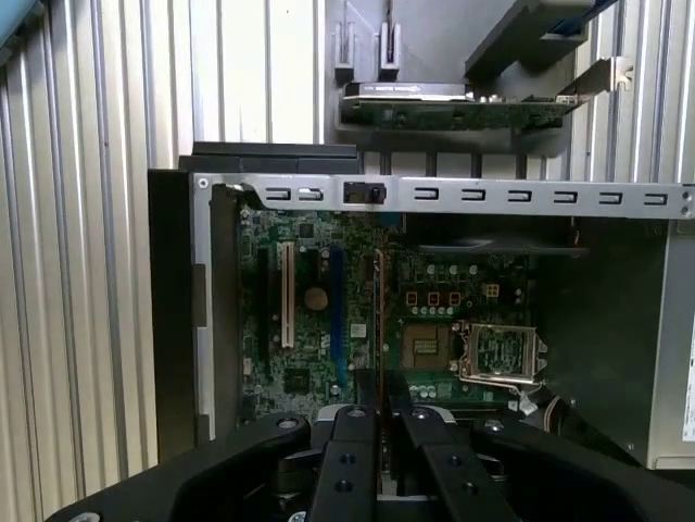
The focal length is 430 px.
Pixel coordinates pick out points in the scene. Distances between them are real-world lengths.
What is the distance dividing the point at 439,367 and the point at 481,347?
1.60 inches

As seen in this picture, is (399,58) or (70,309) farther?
(70,309)

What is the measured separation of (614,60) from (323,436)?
0.849ft

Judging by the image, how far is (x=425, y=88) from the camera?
0.283m

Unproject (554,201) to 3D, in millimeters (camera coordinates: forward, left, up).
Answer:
(201, -97, 30)

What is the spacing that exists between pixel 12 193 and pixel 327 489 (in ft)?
1.355

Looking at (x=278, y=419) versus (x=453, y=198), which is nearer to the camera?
(x=278, y=419)

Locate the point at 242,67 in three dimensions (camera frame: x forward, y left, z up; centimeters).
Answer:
(35.1, 8.7, 16.3)

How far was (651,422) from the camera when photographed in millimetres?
232

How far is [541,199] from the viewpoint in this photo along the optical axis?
0.660ft

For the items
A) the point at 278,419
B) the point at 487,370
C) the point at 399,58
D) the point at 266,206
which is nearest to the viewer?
the point at 278,419

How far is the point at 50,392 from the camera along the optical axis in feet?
1.251

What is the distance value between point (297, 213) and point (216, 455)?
27.7 cm

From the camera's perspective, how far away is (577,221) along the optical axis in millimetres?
304

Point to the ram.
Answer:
[379, 306]

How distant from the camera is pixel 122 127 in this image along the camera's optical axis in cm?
35.5

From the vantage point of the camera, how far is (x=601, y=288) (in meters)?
0.278

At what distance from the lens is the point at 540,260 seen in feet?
1.203
